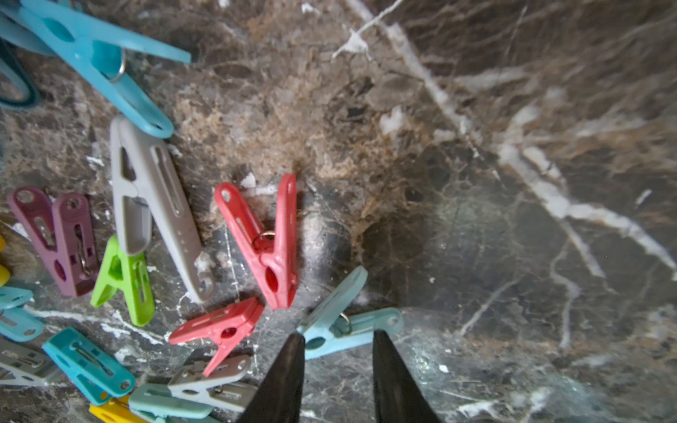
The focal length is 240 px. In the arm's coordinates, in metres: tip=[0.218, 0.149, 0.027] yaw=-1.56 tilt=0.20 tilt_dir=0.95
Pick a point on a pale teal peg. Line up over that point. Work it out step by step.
Pale teal peg: pixel (332, 311)
Where the gripper would land: (343, 321)
Error right in the image ≈ -0.004 m
Error up in the image ≈ 0.008 m
Image right, in the arm's axes = (cos(yaw), sin(yaw)) = (cos(-1.56), sin(-1.56)) = (0.011, -1.000)
Image up, in the arm's axes = (-sin(yaw), cos(yaw)) = (1.000, 0.011)
Move = error right * image right + error up * image up = -0.004 * (0.011, -1.000) + 0.008 * (1.000, 0.011) = (0.008, 0.004) m
New position = tip + move = (0.218, 0.149) + (0.008, 0.004) = (0.226, 0.153) m
Length of the move = sqrt(0.008^2 + 0.004^2) = 0.009 m
Lined up already (within 0.02 m)? 0.009 < 0.02, so yes
